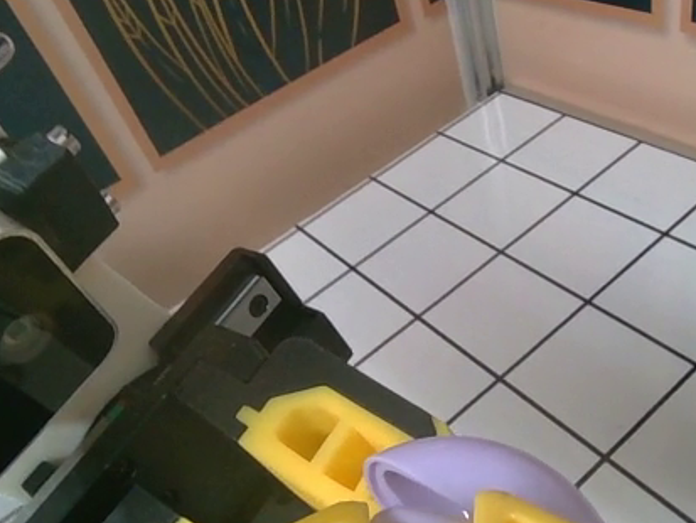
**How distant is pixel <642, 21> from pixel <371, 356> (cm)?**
~40.8 centimeters.

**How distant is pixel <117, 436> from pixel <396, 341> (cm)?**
~42.3 centimeters.

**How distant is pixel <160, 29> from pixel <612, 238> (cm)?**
~44.8 centimeters.

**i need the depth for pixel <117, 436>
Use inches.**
~5.6 inches.

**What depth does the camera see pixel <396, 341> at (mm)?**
~554 millimeters.

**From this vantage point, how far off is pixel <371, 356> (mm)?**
~550 millimeters.

